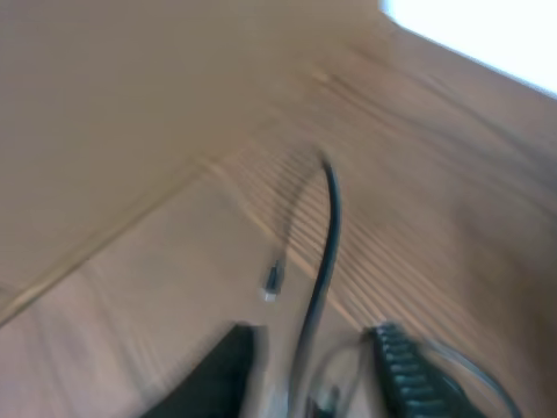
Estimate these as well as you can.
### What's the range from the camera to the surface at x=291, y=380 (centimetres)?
33.7

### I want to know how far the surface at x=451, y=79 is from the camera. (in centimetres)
46.1

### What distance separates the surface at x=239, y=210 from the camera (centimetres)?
44.5

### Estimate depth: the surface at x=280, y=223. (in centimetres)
42.1

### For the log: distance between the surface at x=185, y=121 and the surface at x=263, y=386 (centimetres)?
30.7

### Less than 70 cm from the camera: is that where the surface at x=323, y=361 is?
Yep.

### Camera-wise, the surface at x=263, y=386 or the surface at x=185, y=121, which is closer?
surface at x=263, y=386

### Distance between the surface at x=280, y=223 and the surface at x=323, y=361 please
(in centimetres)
15.3

